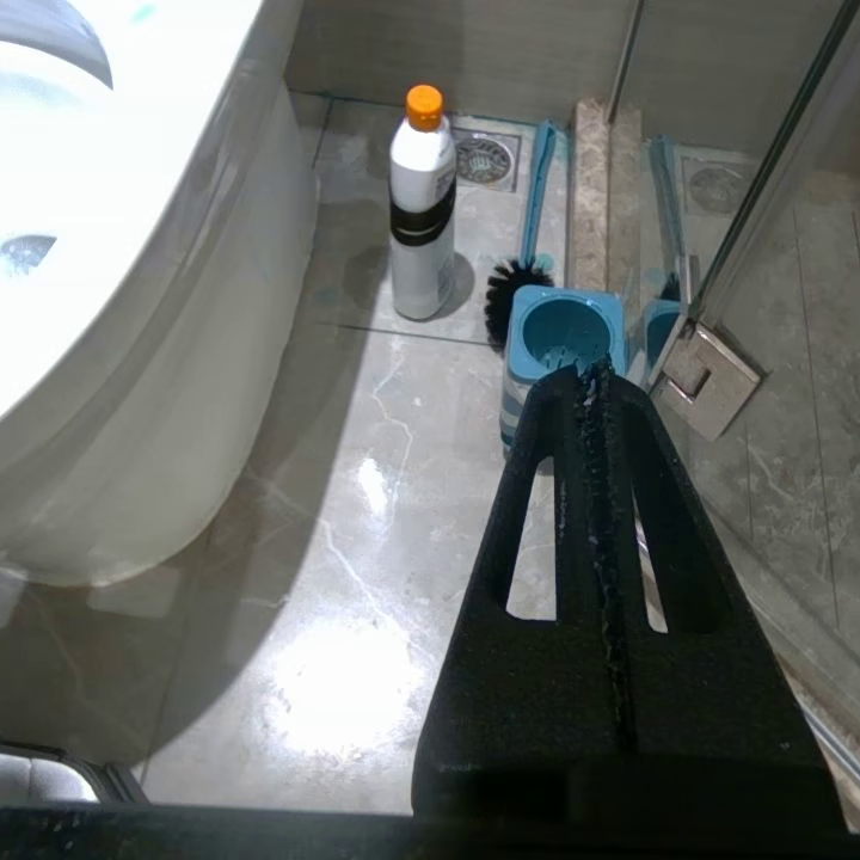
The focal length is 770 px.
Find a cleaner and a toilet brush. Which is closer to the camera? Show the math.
Cleaner: at (422, 203), depth ≈ 72.4 cm
Toilet brush: at (524, 240), depth ≈ 91.9 cm
Depths: 72.4 < 91.9
Answer: cleaner
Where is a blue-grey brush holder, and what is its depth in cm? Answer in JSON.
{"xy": [565, 341], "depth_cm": 72.7}
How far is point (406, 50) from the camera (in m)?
0.926
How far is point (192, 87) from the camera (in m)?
0.452
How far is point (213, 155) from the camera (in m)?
0.454
